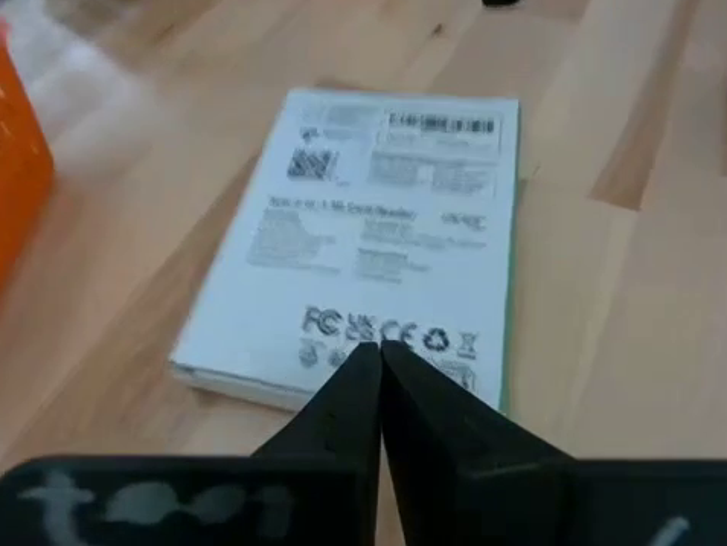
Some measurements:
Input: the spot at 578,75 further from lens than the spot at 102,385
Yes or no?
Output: yes
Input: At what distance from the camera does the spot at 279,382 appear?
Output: 12.4 cm
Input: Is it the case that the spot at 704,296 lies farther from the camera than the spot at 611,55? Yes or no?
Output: no
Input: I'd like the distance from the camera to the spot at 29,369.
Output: 15.1 cm
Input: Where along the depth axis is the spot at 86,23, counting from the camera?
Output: 26.5 cm
